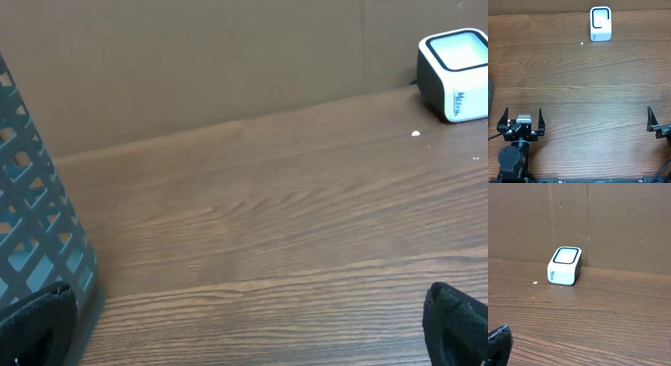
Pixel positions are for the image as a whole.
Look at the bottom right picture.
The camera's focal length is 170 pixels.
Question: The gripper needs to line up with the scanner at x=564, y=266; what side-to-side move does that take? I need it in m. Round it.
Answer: Maybe 0.08 m left.

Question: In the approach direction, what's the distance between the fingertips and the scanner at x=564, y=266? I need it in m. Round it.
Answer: Looks like 0.40 m.

